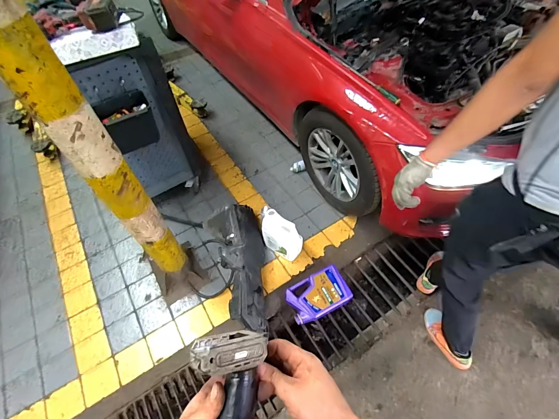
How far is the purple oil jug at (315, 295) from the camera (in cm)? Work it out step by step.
Endpoints: (294, 318), (350, 288)
Real size ≈ 32.1 cm
Apparent size = √((350 − 294)² + (318 − 288)²) = 64 px
Focal length ≈ 300 px
Distance = focal length × real size ÷ apparent size = 300 × 32.1 ÷ 64 = 150.5 cm
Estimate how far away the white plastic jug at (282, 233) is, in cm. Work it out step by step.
Endpoints: (260, 215), (302, 246)
Real size ≈ 27.9 cm
Apparent size = √((302 − 260)² + (246 − 215)²) = 52 px
Distance = focal length × real size ÷ apparent size = 300 × 27.9 ÷ 52 = 161.0 cm
